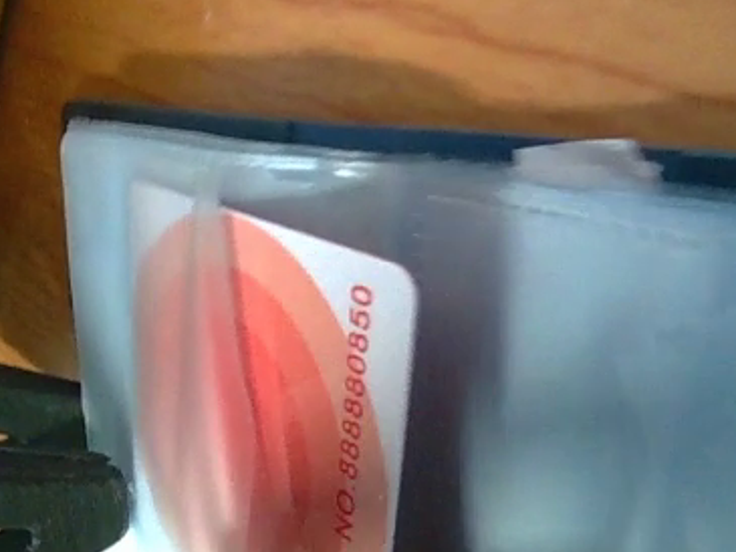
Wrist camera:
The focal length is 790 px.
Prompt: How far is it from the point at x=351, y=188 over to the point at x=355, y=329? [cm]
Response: Approximately 1.5cm.

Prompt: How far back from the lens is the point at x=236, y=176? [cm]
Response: Approximately 8.9cm.

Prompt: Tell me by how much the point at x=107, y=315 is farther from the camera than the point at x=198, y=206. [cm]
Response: Approximately 2.2cm.

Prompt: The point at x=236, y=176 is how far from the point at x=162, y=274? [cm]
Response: Approximately 2.0cm.

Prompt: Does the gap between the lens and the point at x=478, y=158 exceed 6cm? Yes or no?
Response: Yes.

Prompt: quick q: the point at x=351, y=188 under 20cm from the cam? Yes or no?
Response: Yes.

